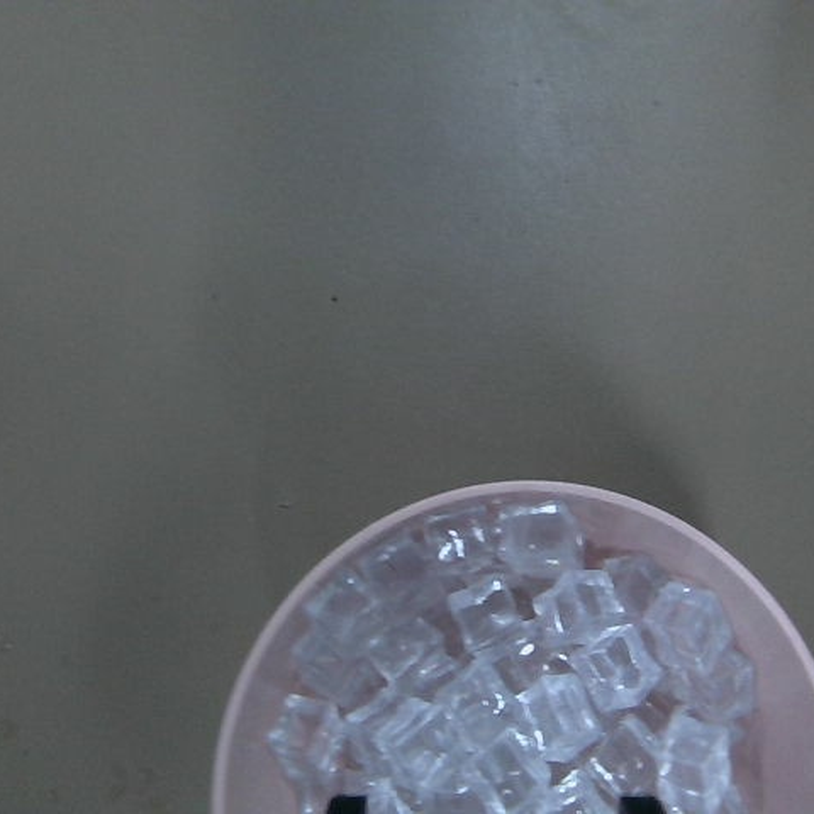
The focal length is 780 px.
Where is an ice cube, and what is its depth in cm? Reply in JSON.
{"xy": [538, 535], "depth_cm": 27.6}
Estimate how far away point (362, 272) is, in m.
0.36
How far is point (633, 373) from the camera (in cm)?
35.4
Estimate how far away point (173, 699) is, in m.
0.35
